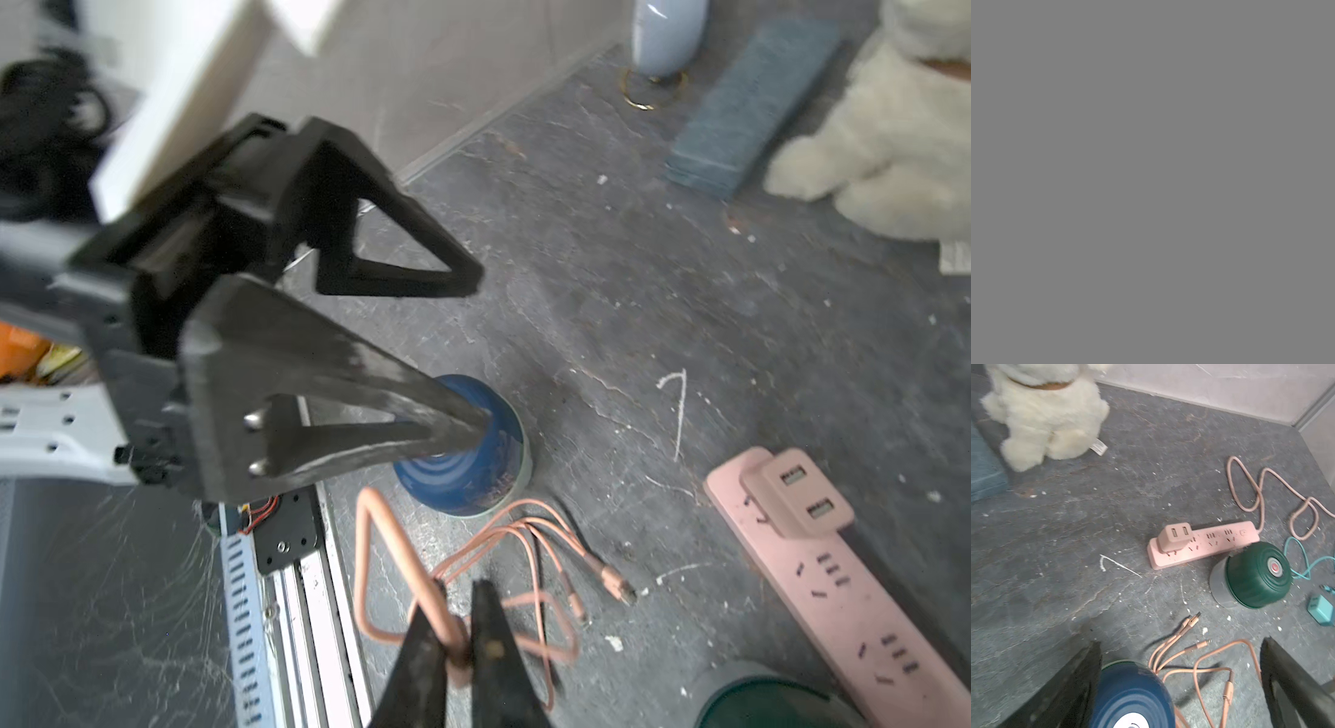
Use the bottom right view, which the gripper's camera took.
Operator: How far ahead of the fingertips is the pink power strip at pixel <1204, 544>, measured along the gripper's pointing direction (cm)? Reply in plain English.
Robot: The gripper's remaining advance to be level with the pink power strip at pixel <1204, 544> is 25.0 cm.
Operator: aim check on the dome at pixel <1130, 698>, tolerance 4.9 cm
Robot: no
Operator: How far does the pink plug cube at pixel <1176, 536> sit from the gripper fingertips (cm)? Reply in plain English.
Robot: Straight-line range from the fingertips to the pink plug cube at pixel <1176, 536>: 19.6 cm.
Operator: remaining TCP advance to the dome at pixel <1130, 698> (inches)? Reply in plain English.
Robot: The dome at pixel <1130, 698> lies ahead of the gripper tips, along the gripper axis, by 1.1 in.
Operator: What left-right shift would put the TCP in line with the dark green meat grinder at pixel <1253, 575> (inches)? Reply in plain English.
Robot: The arm's lateral step to align the jaws with the dark green meat grinder at pixel <1253, 575> is 3.8 in right.
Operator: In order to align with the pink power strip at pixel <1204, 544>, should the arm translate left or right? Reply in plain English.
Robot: With respect to the fingers, the pink power strip at pixel <1204, 544> is located on the right.
